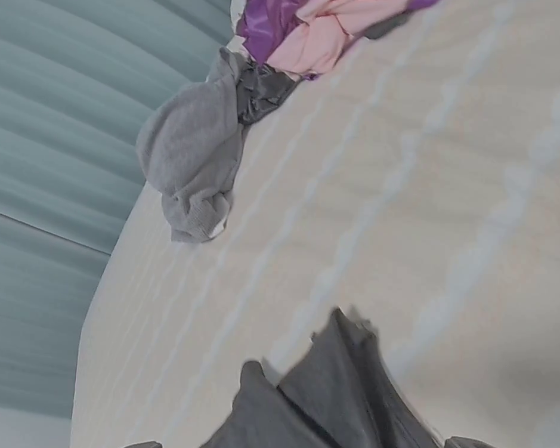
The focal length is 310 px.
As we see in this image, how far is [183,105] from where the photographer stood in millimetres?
427

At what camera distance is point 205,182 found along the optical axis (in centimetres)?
39.3

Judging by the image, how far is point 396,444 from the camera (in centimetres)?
11.1

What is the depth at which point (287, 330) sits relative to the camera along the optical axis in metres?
0.209

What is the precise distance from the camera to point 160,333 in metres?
0.402

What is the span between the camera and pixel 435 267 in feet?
0.479

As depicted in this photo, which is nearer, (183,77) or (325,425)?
(325,425)

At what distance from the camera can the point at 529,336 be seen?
97mm

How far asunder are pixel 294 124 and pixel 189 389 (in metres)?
0.306

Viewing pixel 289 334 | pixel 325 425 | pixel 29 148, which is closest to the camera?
pixel 325 425

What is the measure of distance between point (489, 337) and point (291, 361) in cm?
12.6

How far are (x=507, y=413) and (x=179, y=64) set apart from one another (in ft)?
5.295

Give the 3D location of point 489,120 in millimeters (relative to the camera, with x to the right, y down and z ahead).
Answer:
(119, -65, 157)

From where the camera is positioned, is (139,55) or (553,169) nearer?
(553,169)

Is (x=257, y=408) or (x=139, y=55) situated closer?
(x=257, y=408)

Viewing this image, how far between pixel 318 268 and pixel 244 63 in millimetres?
374

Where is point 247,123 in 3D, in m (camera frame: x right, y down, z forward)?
(-0.047, -0.149, 0.459)

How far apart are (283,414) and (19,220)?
5.852 ft

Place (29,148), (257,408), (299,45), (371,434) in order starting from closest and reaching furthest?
1. (371,434)
2. (257,408)
3. (299,45)
4. (29,148)

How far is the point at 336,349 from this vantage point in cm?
15.0

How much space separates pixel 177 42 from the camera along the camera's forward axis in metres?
1.321

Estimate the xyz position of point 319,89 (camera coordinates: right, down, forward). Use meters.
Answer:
(0.043, -0.150, 0.339)

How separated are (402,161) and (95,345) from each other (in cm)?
102.4
